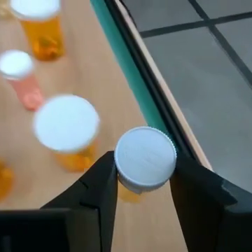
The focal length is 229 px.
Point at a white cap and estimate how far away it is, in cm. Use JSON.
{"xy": [145, 157], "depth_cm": 9.4}
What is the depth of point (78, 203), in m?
0.061
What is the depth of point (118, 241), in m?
0.186
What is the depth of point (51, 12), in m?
0.214
